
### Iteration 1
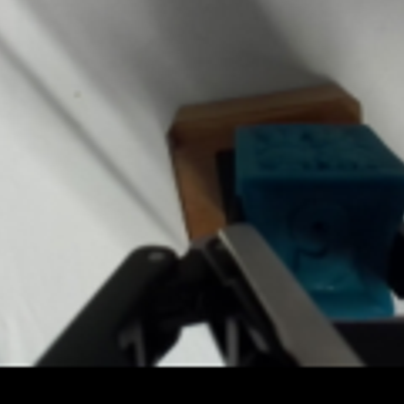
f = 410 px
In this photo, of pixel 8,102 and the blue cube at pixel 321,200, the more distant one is pixel 8,102.
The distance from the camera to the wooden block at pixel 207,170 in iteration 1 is 18.8 cm.

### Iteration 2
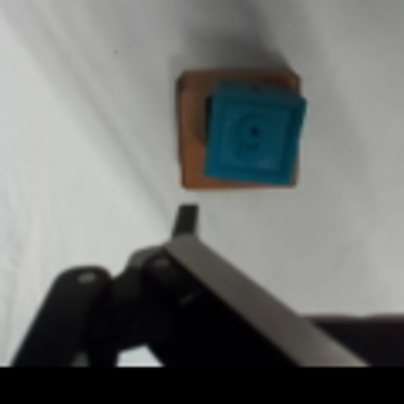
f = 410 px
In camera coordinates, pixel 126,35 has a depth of 30.7 cm.
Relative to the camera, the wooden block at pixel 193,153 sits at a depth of 30.6 cm.
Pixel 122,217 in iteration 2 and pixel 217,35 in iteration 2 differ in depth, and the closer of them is pixel 217,35 in iteration 2.
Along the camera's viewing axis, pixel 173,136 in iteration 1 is 18.3 cm out.
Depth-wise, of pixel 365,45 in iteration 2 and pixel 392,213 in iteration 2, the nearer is pixel 365,45 in iteration 2.
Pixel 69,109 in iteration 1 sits 21.8 cm from the camera.
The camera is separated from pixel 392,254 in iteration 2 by 37.5 cm.
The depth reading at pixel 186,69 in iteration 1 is 20.4 cm.
